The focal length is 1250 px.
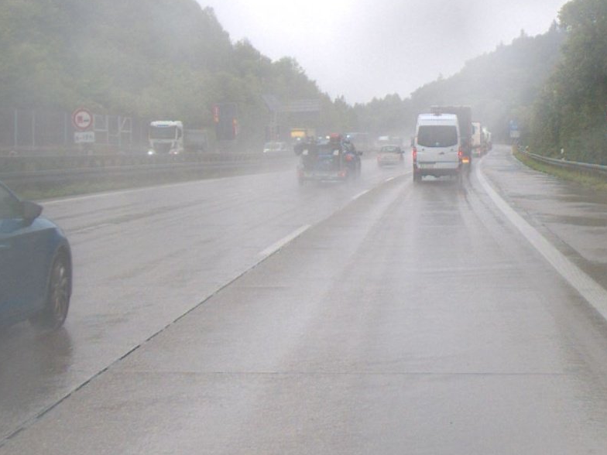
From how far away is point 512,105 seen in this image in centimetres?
4395

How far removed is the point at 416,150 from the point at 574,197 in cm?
713

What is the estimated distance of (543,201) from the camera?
144ft

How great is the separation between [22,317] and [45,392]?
6.45 ft

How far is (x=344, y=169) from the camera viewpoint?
43.3m

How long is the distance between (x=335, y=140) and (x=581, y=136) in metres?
8.74

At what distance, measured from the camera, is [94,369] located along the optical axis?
28.2 ft

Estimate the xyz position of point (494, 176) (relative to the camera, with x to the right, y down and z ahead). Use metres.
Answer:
(6.81, -1.74, 44.29)

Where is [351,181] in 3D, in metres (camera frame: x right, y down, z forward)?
(1.65, -1.52, 43.09)

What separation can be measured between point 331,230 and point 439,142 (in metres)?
27.4

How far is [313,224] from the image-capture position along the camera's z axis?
76.1 ft

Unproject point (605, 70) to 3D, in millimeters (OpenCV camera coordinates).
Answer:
(10652, -5304, 43214)

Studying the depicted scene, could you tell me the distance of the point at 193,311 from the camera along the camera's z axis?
1141 cm

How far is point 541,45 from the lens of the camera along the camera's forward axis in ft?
143

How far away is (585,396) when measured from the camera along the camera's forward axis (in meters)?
7.44

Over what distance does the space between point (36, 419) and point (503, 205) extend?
38.3 meters

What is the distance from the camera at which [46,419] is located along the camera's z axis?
23.3 feet
